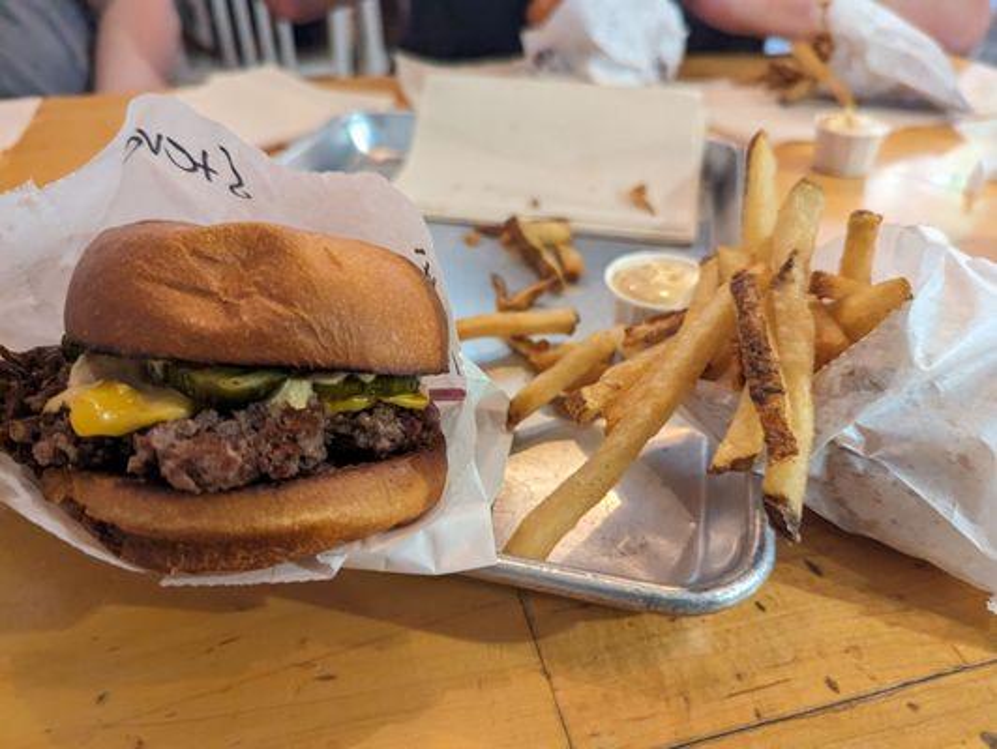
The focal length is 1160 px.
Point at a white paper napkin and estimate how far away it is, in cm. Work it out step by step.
Pixel: (559, 154)
Opposite edges: (413, 143), (698, 165)
Span in pixels = √((698 - 413)² + (165 - 143)²) = 286 px
Real span ≈ 16.3 cm
Depth = focal length · real span / span in pixels = 1160 · 16.3 / 286 = 66.1 cm
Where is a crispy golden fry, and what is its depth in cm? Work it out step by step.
Pixel: (799, 396)
Opposite edges: (791, 538), (795, 253)
Span in pixels = √((795 - 791)² + (538 - 253)²) = 285 px
Real span ≈ 8.6 cm
Depth = focal length · real span / span in pixels = 1160 · 8.6 / 285 = 35.0 cm
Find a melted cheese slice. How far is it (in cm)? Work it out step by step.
Pixel: (122, 407)
Opposite edges: (47, 405), (192, 405)
Span in pixels = 192 - 47 = 145 px
Real span ≈ 4.1 cm
Depth = focal length · real span / span in pixels = 1160 · 4.1 / 145 = 32.8 cm
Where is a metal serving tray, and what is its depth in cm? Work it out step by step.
Pixel: (664, 487)
Opposite edges: (405, 113), (709, 611)
Span in pixels = √((709 - 405)² + (611 - 113)²) = 583 px
Real span ≈ 20.0 cm
Depth = focal length · real span / span in pixels = 1160 · 20.0 / 583 = 39.8 cm
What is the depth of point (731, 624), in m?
0.35
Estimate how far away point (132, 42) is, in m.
0.85
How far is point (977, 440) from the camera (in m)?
0.35
